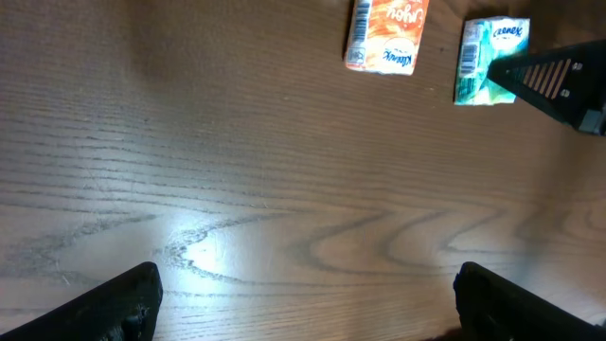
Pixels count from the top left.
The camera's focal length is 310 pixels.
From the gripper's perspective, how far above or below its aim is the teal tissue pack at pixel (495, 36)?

Up: 6.1 cm

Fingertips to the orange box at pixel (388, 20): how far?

19.9 cm

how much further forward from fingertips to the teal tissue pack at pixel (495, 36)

23.1 cm

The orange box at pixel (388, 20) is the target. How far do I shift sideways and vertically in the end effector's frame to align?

Right: 6.1 cm, up: 7.3 cm

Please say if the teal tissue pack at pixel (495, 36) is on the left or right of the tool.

Right

